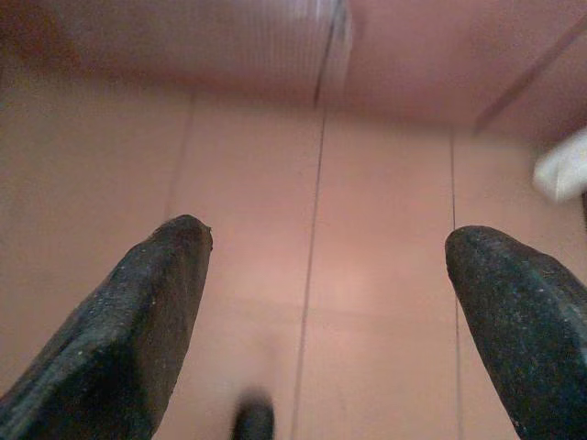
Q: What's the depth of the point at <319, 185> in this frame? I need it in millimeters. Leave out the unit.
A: 806
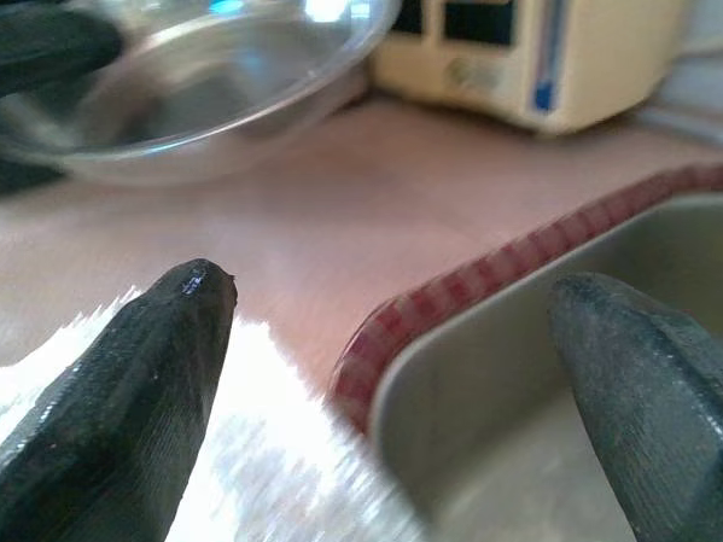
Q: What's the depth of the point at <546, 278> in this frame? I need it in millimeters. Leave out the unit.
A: 259
